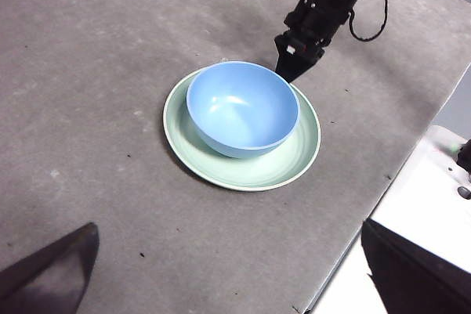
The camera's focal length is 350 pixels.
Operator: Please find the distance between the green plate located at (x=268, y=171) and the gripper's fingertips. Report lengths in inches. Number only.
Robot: 12.3
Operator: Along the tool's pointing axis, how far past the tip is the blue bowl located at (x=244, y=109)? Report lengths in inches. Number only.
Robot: 14.4
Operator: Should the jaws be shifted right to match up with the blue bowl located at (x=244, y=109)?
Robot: Yes
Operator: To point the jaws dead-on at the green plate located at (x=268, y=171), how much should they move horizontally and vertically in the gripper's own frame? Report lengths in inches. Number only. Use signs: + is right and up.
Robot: [1.7, -4.4]
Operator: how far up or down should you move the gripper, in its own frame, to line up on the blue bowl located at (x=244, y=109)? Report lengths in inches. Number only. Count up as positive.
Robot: -2.0
